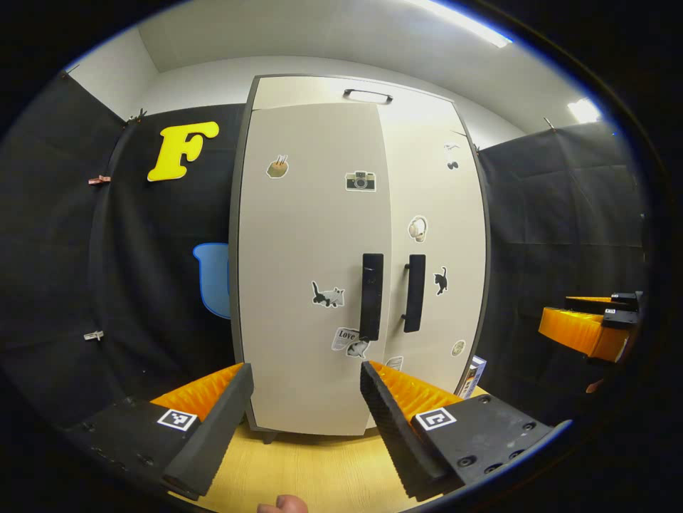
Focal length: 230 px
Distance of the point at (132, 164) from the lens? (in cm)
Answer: It's 58.3 cm away.
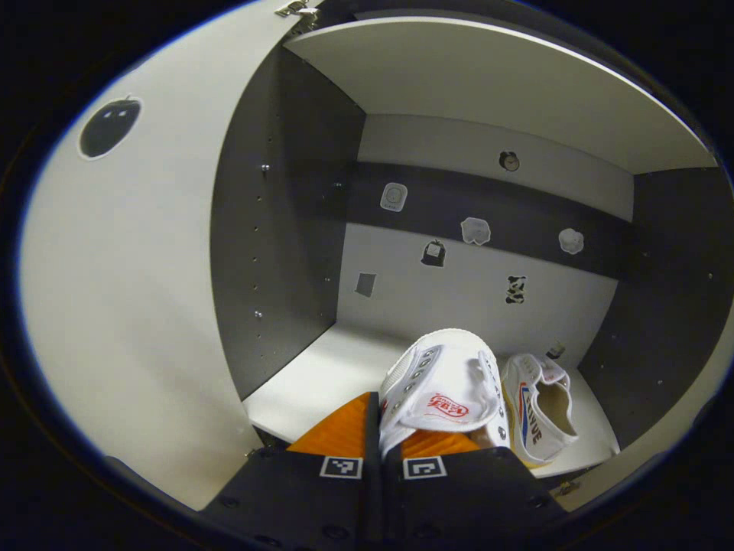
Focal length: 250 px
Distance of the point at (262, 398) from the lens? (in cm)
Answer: It's 23.7 cm away.
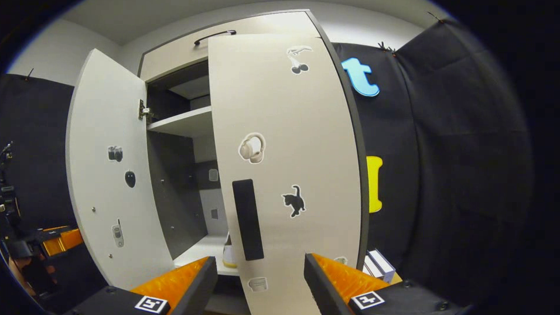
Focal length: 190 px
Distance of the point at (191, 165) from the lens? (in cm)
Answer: It's 65.2 cm away.
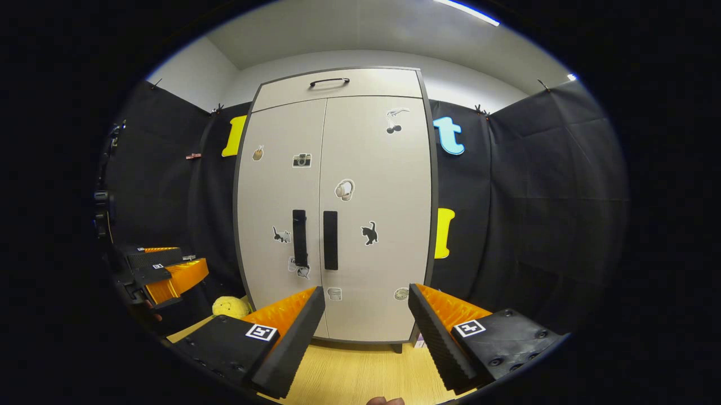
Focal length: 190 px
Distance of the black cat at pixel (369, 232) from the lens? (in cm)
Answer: It's 39.9 cm away.
